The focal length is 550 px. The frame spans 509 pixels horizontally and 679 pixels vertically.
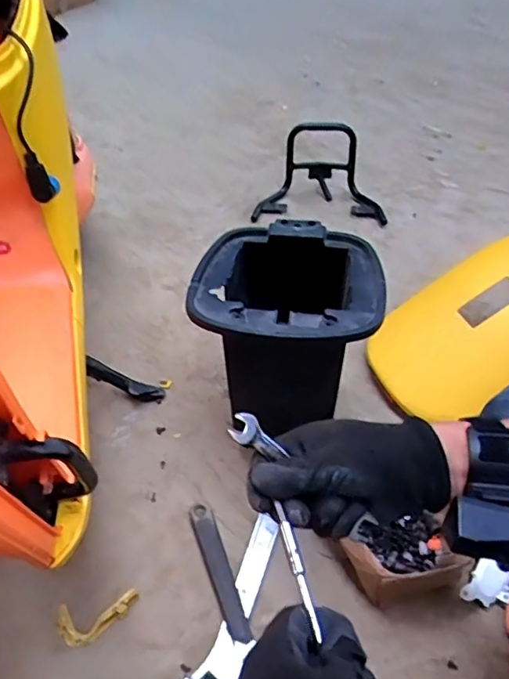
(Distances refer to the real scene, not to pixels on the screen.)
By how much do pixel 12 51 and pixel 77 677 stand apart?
31.32 inches

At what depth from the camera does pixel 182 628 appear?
0.737 metres

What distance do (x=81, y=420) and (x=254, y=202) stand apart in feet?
3.103

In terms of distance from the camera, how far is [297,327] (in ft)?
2.124

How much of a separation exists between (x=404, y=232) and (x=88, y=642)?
1.100m

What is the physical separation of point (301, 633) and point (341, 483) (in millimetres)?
96

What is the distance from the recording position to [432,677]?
27.40 inches

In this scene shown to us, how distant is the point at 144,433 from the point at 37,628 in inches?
13.06

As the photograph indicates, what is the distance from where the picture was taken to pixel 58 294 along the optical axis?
2.758 ft

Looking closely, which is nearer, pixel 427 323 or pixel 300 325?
pixel 300 325

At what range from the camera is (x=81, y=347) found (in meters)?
0.831

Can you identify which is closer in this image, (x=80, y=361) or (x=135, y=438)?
(x=80, y=361)

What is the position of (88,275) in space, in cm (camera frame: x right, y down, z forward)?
(-37.6, -14.5, 124.8)

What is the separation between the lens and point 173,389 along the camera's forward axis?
1.034 meters

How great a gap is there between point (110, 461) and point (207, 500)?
0.603 feet

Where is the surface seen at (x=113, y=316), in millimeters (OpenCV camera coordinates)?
(-298, -48, 1169)

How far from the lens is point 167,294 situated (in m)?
1.236

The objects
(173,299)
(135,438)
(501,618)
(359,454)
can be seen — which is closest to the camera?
(359,454)

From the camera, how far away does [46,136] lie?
875mm

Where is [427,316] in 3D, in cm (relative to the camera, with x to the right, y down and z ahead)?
(30.7, -4.2, 97.8)

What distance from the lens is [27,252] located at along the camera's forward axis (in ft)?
2.759

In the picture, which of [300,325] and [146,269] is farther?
[146,269]

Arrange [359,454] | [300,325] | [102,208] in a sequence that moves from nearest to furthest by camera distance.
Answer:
1. [359,454]
2. [300,325]
3. [102,208]
